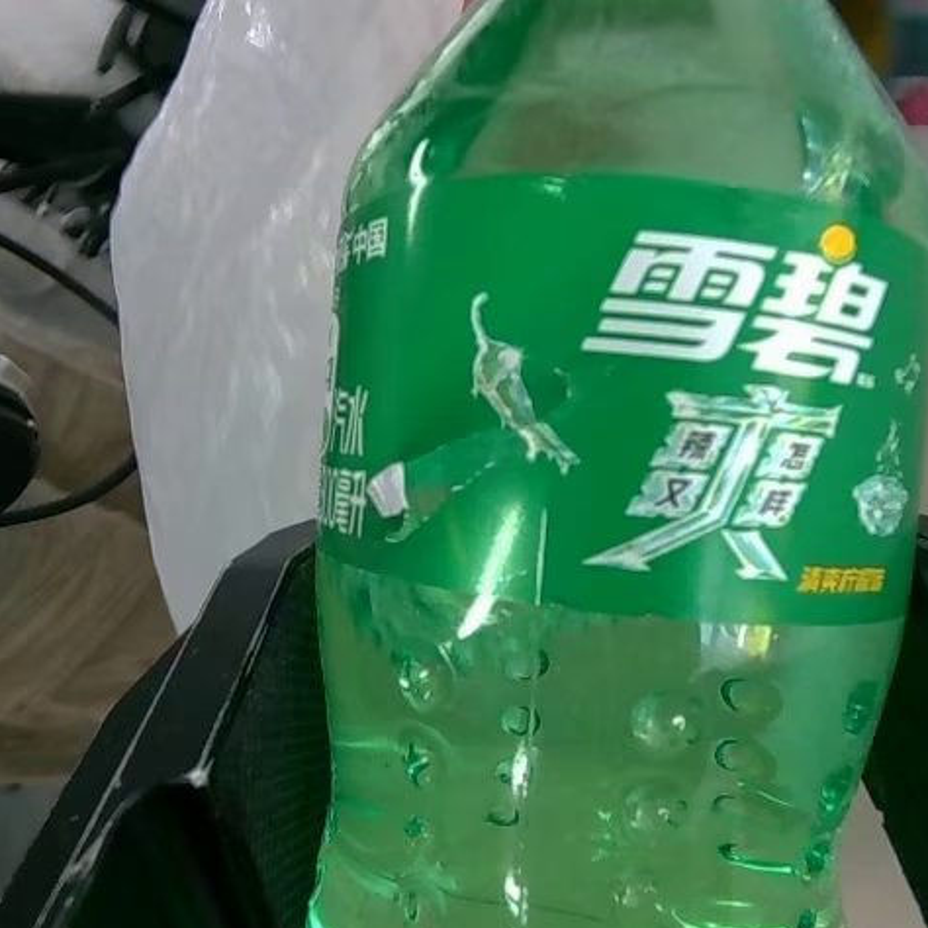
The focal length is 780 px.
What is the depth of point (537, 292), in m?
0.06
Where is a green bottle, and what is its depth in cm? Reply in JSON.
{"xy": [639, 245], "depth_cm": 6.1}
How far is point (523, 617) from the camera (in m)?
0.07
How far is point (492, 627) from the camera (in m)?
0.07
